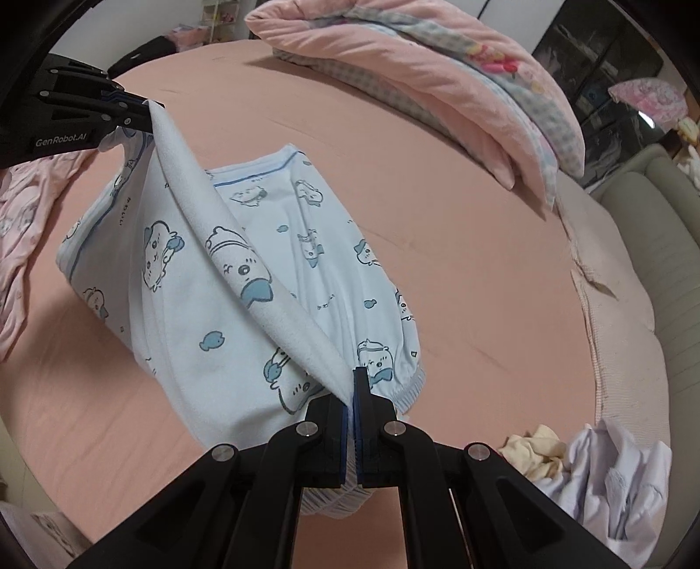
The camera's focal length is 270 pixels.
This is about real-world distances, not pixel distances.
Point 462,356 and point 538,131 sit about 57.1 cm from each other.
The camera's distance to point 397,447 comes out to 7.0 cm.
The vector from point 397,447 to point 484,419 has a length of 20.7 cm.
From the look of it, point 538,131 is 40.6 cm from the camera.
